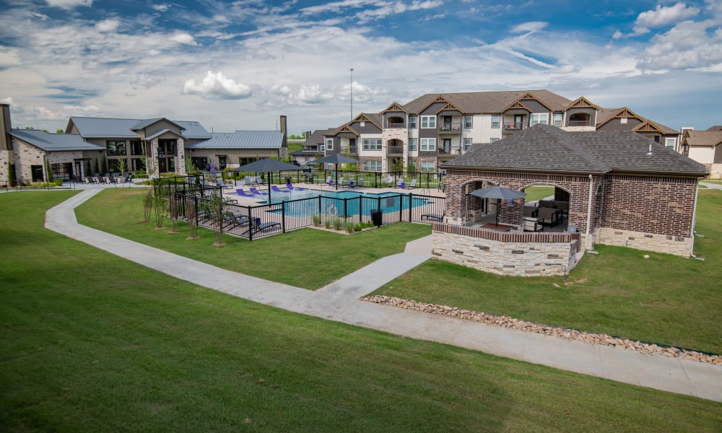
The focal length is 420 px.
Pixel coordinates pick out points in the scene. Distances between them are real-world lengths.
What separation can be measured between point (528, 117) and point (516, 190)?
33.5 metres

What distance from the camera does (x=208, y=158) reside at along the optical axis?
55.0m

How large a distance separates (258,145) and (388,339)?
1945 inches

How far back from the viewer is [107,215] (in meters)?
23.7

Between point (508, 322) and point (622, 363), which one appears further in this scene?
point (508, 322)

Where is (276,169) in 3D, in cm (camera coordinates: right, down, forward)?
(-434, -240, 2169)

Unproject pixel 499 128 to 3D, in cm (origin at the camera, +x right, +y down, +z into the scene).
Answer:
(1608, -1015, 4869)

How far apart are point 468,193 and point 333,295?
10.4 m

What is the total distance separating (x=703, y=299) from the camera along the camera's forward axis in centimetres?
1222

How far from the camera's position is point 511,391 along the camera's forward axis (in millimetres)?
6652

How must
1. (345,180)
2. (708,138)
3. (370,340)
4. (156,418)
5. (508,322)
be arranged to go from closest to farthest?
(156,418) < (370,340) < (508,322) < (345,180) < (708,138)

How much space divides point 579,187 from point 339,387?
562 inches

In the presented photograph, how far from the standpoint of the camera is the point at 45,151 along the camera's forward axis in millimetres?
38906

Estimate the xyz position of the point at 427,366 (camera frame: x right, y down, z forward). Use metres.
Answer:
(1.17, 2.65, 7.44)

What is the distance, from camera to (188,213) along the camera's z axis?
22.1 m

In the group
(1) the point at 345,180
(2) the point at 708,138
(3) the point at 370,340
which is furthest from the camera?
(2) the point at 708,138

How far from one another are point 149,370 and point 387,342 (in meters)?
4.43

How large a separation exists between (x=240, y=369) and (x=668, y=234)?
17451mm

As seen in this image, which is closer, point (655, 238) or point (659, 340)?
point (659, 340)

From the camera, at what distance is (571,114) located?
46594mm

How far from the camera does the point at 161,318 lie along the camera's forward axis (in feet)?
28.9

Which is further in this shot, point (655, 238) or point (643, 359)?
point (655, 238)

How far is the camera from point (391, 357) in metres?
7.73
